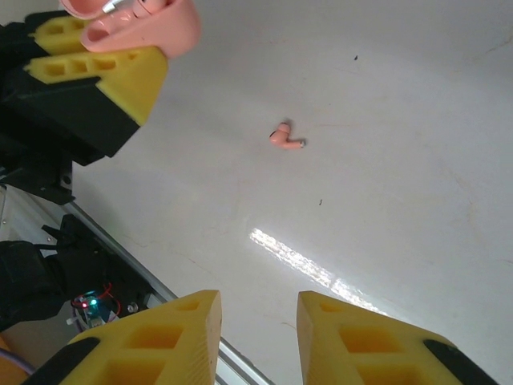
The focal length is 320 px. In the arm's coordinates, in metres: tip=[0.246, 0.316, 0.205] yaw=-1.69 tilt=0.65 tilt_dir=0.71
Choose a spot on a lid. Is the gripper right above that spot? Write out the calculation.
Lid: pixel (90, 12)
Spot straight below the gripper: (371, 224)
Offset right in the image ≈ -0.111 m
Offset up in the image ≈ 0.122 m
Image right, in the arm's axes = (cos(yaw), sin(yaw)) = (cos(-1.69), sin(-1.69)) = (-0.119, -0.993)
Image up, in the arm's axes = (-sin(yaw), cos(yaw)) = (0.993, -0.119)
Move = offset right × image right + offset up × image up = -0.111 × (-0.119, -0.993) + 0.122 × (0.993, -0.119) = (0.134, 0.096) m
New position = tip + move = (0.246, 0.316) + (0.134, 0.096) = (0.380, 0.412) m
Length of the move = √(0.134² + 0.096²) = 0.165 m
Lined up (within 0.02 m)? 0.165 ≥ 0.02, so no
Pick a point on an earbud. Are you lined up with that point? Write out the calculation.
Earbud: pixel (278, 138)
Spot straight below the gripper: (371, 224)
Offset right in the image ≈ -0.080 m
Offset up in the image ≈ 0.074 m
Image right, in the arm's axes = (cos(yaw), sin(yaw)) = (cos(-1.69), sin(-1.69)) = (-0.119, -0.993)
Image up, in the arm's axes = (-sin(yaw), cos(yaw)) = (0.993, -0.119)
Move = offset right × image right + offset up × image up = -0.080 × (-0.119, -0.993) + 0.074 × (0.993, -0.119) = (0.083, 0.071) m
New position = tip + move = (0.246, 0.316) + (0.083, 0.071) = (0.329, 0.387) m
Length of the move = √(0.083² + 0.071²) = 0.109 m
Lined up (within 0.02 m)? 0.109 ≥ 0.02, so no
